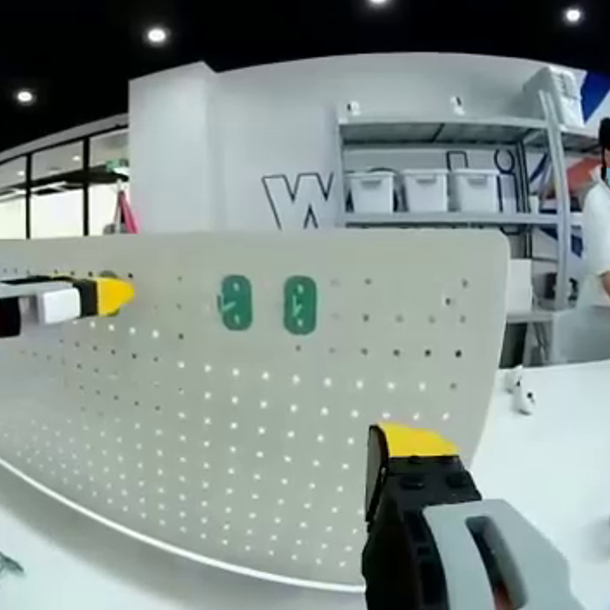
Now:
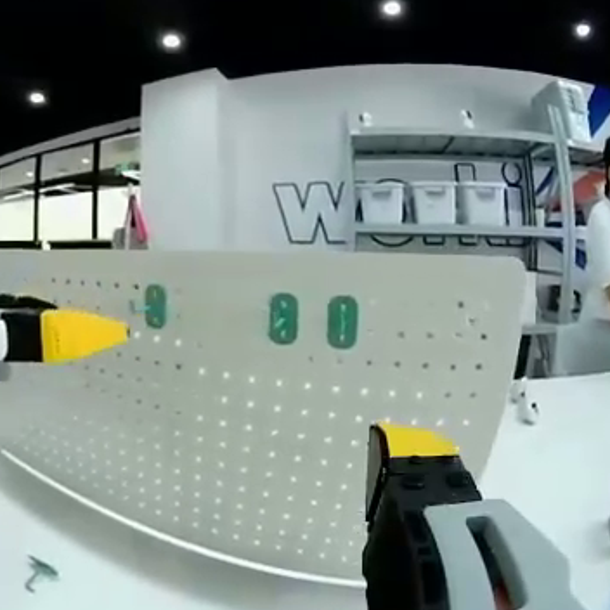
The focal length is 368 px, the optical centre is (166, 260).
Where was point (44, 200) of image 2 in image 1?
[35, 199]
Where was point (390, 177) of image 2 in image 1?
[381, 166]
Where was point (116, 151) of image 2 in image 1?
[106, 148]
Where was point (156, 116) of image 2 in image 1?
[144, 111]
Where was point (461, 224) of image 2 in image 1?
[454, 212]
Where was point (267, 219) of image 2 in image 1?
[257, 211]
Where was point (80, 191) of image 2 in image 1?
[71, 189]
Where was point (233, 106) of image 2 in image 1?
[221, 99]
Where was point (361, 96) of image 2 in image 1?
[350, 86]
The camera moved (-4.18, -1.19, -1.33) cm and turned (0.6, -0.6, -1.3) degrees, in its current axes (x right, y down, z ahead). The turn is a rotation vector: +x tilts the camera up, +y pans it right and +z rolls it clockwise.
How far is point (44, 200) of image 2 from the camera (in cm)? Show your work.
In image 1: (35, 199)
Lens distortion: too large to triangulate
Depth ≈ 463.5 cm
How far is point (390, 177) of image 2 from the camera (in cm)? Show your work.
In image 1: (381, 166)
Lens distortion: too large to triangulate
Depth ≈ 221.3 cm
